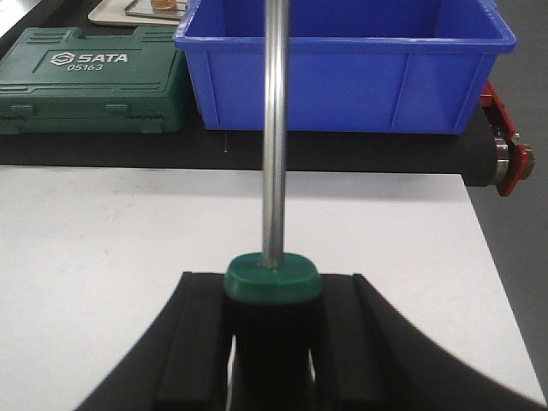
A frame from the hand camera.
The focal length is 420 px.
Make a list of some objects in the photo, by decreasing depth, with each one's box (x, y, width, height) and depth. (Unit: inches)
1. green tool case: [0, 27, 190, 107]; 28.7 in
2. red metal clamp: [480, 82, 55, 115]; 27.3 in
3. blue plastic bin: [174, 0, 342, 134]; 24.5 in

